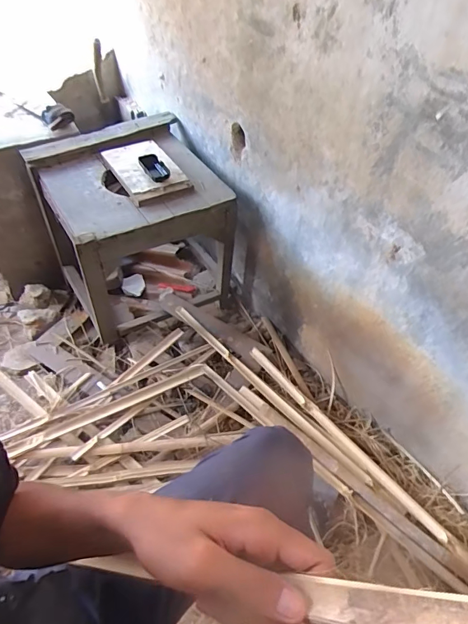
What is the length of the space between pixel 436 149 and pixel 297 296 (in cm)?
56.2

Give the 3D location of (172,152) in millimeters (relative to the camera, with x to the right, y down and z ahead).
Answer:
(-177, -462, 1232)

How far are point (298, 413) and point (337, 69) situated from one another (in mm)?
771

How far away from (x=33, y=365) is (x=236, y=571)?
107.6 centimetres

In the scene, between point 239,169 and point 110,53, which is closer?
point 239,169

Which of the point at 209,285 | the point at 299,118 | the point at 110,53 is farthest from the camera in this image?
the point at 110,53

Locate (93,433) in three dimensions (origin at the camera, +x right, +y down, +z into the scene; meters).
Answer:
(-0.342, 0.296, 1.034)

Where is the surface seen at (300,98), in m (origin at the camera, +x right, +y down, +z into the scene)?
(0.130, -0.418, 0.831)

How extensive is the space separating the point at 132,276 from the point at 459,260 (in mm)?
1053

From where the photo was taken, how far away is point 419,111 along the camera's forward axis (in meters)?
0.641

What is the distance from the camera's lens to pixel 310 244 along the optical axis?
0.997 meters

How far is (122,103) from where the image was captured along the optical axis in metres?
1.549

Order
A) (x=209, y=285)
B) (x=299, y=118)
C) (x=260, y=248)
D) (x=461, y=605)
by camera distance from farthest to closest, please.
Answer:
(x=209, y=285), (x=260, y=248), (x=299, y=118), (x=461, y=605)

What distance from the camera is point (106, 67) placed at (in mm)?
1609

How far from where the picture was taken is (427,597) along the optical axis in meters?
0.208

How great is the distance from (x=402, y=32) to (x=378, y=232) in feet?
1.054

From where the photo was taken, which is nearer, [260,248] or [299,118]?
[299,118]

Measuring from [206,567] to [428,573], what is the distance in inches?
30.80

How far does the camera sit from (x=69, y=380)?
1.143 meters

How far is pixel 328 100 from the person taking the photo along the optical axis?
0.778 meters

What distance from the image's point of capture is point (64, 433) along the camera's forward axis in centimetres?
101.2

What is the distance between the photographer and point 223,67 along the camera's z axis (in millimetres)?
1005
